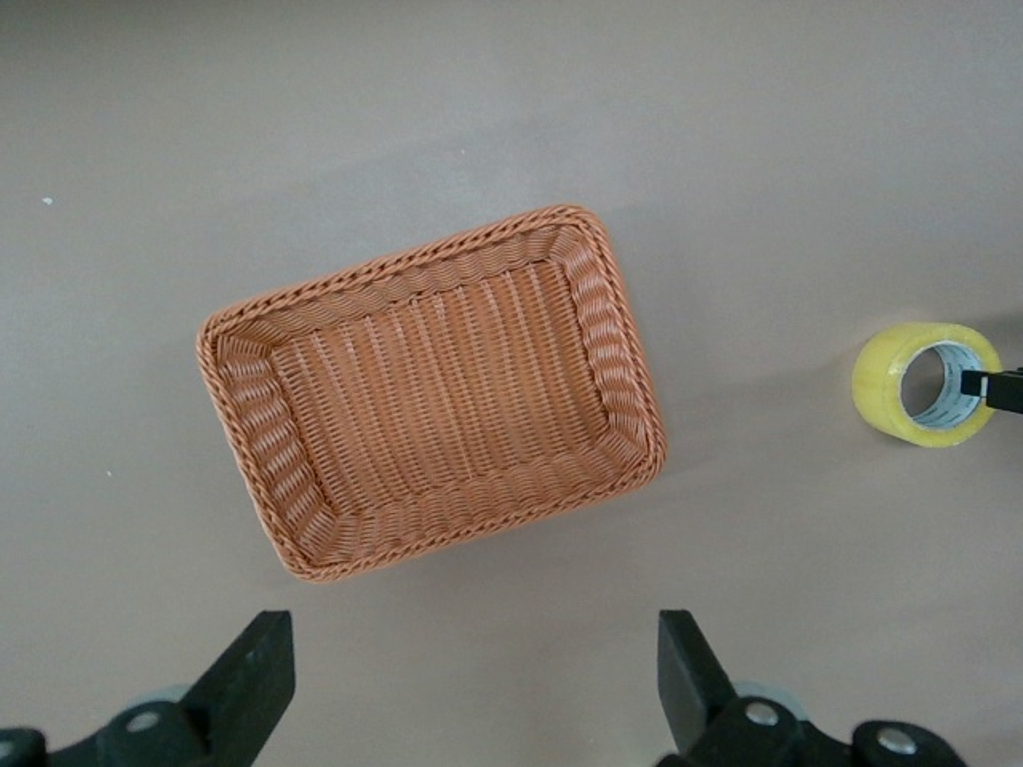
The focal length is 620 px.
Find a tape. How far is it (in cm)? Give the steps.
Pixel: (881, 385)
Edge pixels: (914, 443), (935, 324)
Apparent size = sqrt((935 - 914)**2 + (443 - 324)**2) = 121 px
Real size ~ 10.8 cm
Distance from the camera = focal length * real size / apparent size = 620 * 10.8 / 121 = 55.3 cm
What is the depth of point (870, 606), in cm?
61.8
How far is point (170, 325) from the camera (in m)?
0.545
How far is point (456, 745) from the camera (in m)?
0.617
